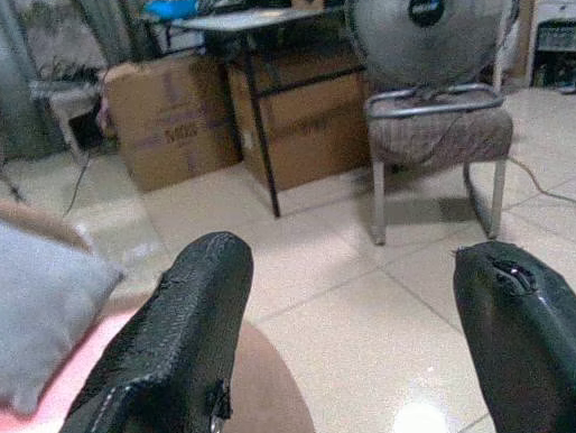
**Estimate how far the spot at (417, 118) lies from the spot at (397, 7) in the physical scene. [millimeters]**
Close to 302 millimeters.

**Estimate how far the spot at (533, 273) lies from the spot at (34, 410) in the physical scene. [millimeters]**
Close to 526 millimeters.

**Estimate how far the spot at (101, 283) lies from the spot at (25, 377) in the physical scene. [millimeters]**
Close to 156 millimeters.

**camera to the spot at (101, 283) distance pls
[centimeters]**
That's 61.9 centimeters.

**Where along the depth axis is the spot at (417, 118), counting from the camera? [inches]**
Close to 50.6 inches.

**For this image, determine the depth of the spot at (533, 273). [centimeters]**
The spot at (533, 273) sits about 7.6 centimeters away.

